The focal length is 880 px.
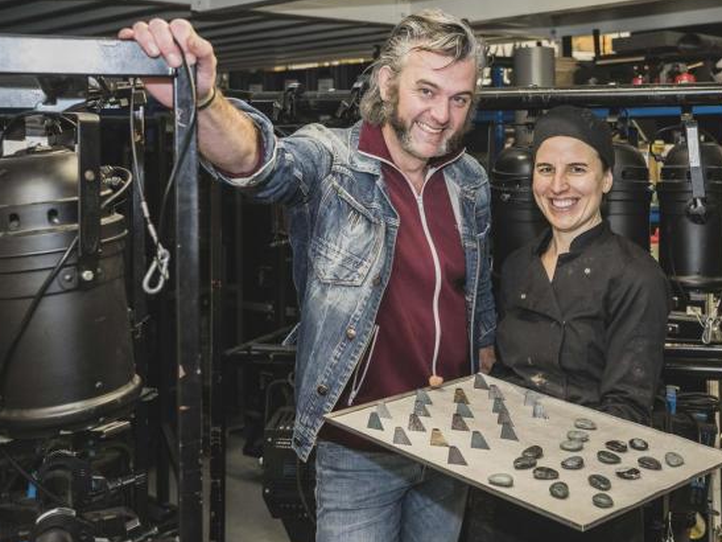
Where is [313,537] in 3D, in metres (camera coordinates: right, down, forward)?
(-0.14, 0.81, 2.68)

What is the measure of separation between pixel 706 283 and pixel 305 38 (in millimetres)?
3792

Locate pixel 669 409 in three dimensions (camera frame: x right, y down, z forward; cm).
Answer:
(83, 37, 234)

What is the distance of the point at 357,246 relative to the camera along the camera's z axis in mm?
1929

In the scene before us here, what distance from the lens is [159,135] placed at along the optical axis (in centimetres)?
406

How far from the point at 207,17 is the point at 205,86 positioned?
328 centimetres

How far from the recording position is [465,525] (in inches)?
107

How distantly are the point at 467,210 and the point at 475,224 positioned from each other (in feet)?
0.17

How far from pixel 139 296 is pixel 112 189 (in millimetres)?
846

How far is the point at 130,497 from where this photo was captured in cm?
303

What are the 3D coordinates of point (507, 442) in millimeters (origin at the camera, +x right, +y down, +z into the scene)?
(293, 341, 1752)

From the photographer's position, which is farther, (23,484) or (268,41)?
(268,41)

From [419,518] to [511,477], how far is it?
0.57 meters

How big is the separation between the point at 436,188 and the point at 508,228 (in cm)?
45

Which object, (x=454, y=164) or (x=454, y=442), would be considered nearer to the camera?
(x=454, y=442)

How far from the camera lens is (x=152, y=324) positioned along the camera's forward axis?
160 inches

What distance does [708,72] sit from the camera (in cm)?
445

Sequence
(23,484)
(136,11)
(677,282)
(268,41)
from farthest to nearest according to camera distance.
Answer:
(268,41) > (136,11) > (23,484) > (677,282)

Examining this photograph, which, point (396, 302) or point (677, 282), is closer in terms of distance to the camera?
point (396, 302)

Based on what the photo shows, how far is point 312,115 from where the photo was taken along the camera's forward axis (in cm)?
294

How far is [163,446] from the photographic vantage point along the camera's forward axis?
396 cm

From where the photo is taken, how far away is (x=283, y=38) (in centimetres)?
573

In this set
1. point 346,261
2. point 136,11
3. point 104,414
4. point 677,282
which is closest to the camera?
point 104,414
